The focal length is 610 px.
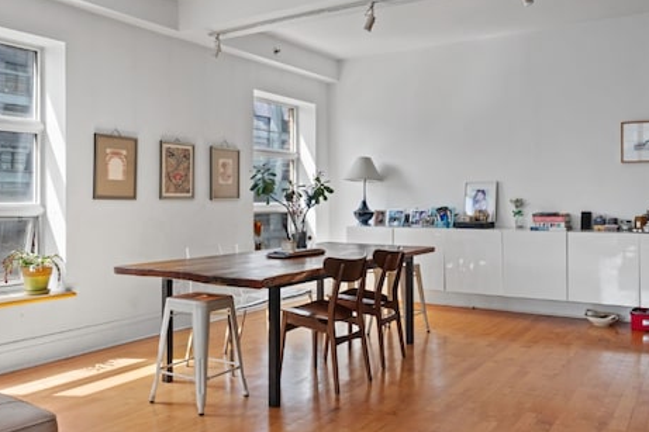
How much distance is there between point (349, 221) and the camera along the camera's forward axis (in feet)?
25.2

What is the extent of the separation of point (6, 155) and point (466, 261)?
435cm

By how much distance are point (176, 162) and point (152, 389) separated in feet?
8.14

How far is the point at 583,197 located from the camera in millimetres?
6092

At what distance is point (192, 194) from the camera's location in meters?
5.80

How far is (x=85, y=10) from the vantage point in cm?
481

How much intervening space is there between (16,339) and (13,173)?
1225mm

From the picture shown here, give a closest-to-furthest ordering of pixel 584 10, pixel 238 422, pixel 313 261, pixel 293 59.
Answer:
pixel 238 422 → pixel 313 261 → pixel 584 10 → pixel 293 59

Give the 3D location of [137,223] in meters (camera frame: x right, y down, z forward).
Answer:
(-1.61, 0.06, 5.27)

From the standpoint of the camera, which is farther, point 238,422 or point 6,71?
point 6,71

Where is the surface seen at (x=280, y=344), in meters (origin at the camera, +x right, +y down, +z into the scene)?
(-0.26, 0.75, 3.64)

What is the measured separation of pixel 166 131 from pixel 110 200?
2.84 ft

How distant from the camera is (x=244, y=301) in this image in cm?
465

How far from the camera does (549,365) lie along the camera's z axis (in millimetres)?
4402

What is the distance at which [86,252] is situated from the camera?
4.87m

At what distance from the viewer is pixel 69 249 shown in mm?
4742

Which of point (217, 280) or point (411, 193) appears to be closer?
point (217, 280)

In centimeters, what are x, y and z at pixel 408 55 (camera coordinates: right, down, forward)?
(100, -190, 717)

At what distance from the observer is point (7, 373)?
168 inches

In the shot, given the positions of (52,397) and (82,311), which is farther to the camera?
(82,311)

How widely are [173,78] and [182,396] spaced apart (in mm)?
3042

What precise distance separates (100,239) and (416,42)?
400cm

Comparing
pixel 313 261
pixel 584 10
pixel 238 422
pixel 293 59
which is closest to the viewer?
pixel 238 422
